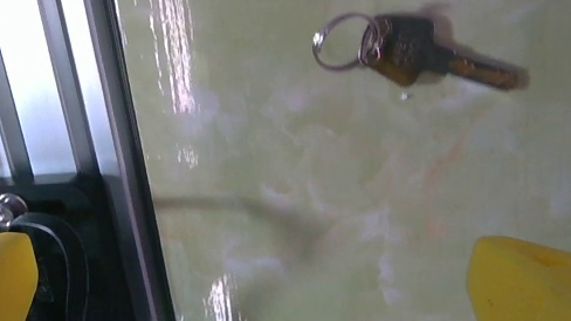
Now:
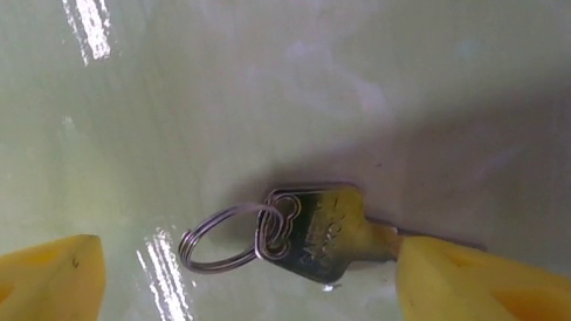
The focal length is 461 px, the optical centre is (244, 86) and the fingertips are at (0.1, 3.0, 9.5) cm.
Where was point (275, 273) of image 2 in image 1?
[368, 81]
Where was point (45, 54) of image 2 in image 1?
out of view
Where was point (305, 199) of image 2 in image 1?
[395, 23]
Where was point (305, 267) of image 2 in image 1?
[392, 72]
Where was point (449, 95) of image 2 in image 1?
out of view
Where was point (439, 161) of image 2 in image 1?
[487, 5]
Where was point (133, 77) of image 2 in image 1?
out of view
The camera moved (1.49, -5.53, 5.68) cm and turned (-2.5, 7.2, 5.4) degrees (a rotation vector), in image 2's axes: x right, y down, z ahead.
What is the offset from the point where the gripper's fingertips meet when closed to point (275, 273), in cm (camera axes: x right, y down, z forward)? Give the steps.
Same point in image 1: (368, 81)
Lens distortion: small
Corrected for the turn = (368, 81) rotated by (2.5, -7.2, -5.4) degrees = (306, 53)
Shift in y = 53 - 273 = -220 px
Pixels from centre = 53 - 86 = -33 px
Depth = (focal length · move down - pixels from centre · move ahead) / shift = (461 · (-5.53) - (-33) · 5.68) / (-220) = (-2549.33 - (-187.44)) / (-220) = -2361.89 / (-220) = 10.7 cm
Right of the camera = (x - centre x) · depth / focal length = (275 - 244) · 10.7 / 461 = 0.7 cm
Down from the camera = (y - centre y) · depth / focal length = (273 - 86) · 10.7 / 461 = 4.3 cm
From the fingertips = (right, down, depth) - fingertips = (0.7, 4.3, 10.7) - (0.1, 3.0, 9.5) = (0.6, 1.3, 1.2) cm
Between the fingers? maybe
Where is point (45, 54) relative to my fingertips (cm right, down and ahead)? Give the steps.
Same point in image 1: out of view, so can't triangulate
Depth ≈ 9.3 cm
Right of the camera = (x - centre x) · depth / focal length = (45 - 244) · 9.3 / 461 = -4.0 cm
Down from the camera = (y - centre y) · depth / focal length = (54 - 86) · 9.3 / 461 = -0.6 cm
From the fingertips = (right, down, depth) - fingertips = (-4.0, -0.6, 9.3) - (0.1, 3.0, 9.5) = (-4.1, -3.6, -0.2) cm
Between the fingers? no
